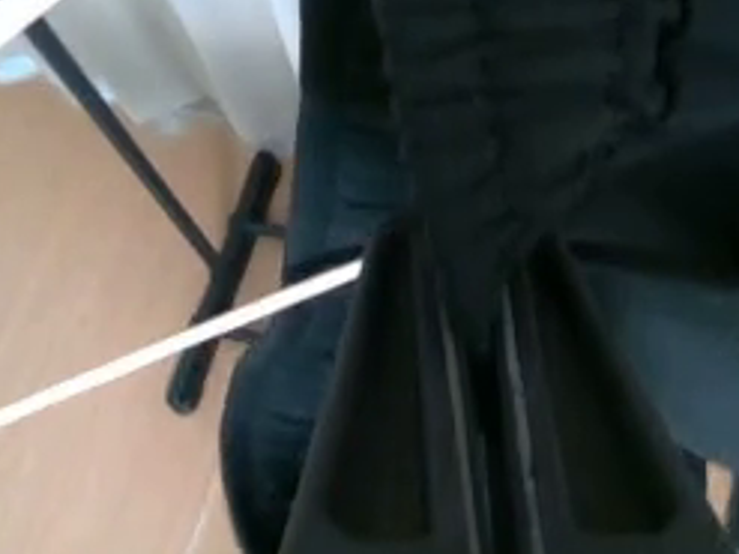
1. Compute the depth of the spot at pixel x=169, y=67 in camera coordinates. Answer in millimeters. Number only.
1383
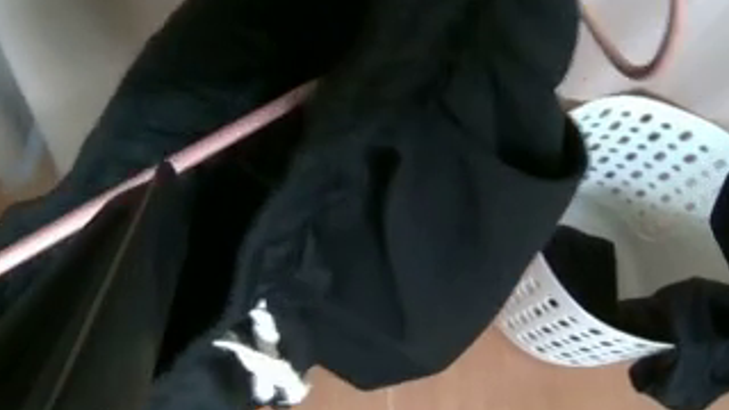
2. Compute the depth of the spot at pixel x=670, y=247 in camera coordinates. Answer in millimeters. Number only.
1276
